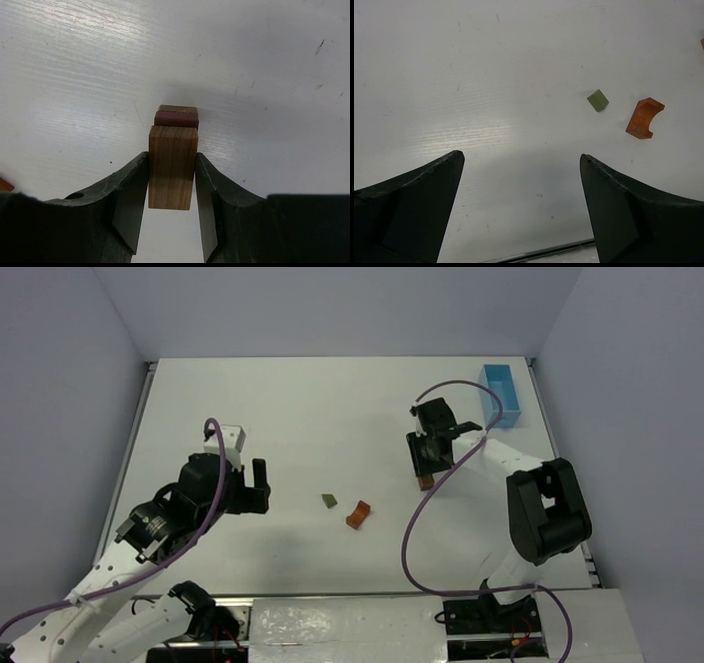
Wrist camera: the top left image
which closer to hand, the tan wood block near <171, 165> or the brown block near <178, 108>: tan wood block
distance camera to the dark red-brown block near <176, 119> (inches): 5.8
